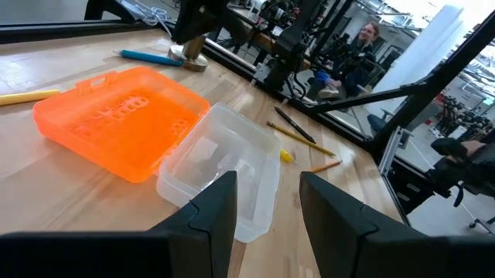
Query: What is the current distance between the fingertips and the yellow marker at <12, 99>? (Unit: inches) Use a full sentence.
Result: The distance from the fingertips to the yellow marker at <12, 99> is 12.9 inches.
